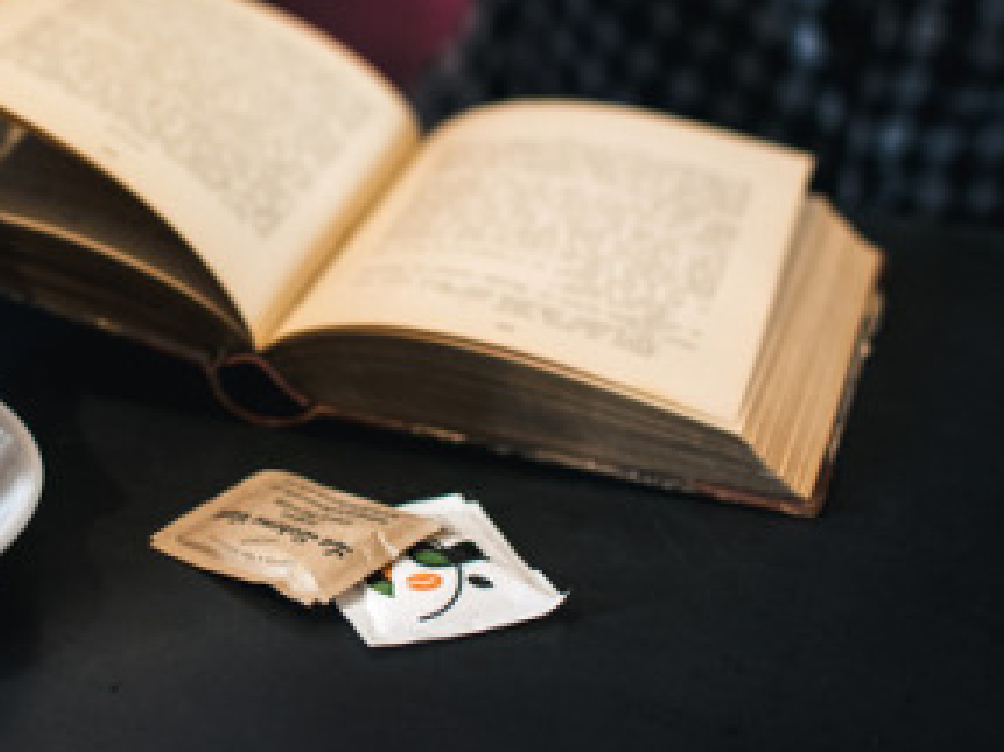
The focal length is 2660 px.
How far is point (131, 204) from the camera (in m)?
0.676
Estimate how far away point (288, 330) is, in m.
0.656
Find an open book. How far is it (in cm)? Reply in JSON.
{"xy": [397, 239], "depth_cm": 70.1}
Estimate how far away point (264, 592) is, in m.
0.577
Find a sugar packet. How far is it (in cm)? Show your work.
Position in the image: (292, 536)
Edge pixels: (155, 533), (439, 529)
Apparent size = sqrt((439 - 155)**2 + (533 - 529)**2) = 284 px
True size ~ 6.3 cm
Distance from the camera = focal length * true size / apparent size = 2660 * 6.3 / 284 = 59.0 cm
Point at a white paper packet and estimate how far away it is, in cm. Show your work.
Position in the image: (449, 582)
Edge pixels: (337, 606), (526, 564)
Apparent size = sqrt((526 - 337)**2 + (606 - 564)**2) = 194 px
True size ~ 4.2 cm
Distance from the camera = focal length * true size / apparent size = 2660 * 4.2 / 194 = 57.6 cm
